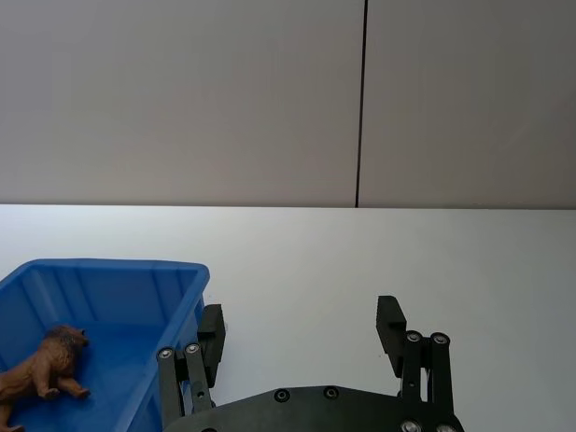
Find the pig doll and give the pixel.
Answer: not in frame
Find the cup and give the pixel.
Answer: not in frame
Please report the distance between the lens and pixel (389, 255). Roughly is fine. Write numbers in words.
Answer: eighteen inches
